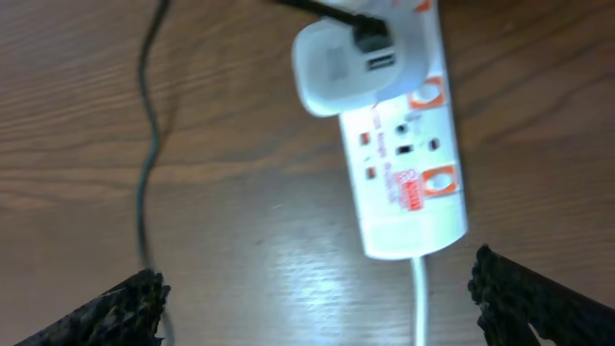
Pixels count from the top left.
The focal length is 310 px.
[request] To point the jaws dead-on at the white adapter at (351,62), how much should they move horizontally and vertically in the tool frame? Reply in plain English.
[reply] In the wrist camera view, aligning the jaws with the white adapter at (351,62) takes a move of 23 mm to the right and 56 mm up.
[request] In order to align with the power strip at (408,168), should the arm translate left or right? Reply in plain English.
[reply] Compared with the jaws, the power strip at (408,168) is off to the right.
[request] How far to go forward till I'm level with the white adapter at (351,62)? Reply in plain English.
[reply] In the pointing direction, the distance still to close between the jaws and the white adapter at (351,62) is 95 mm.
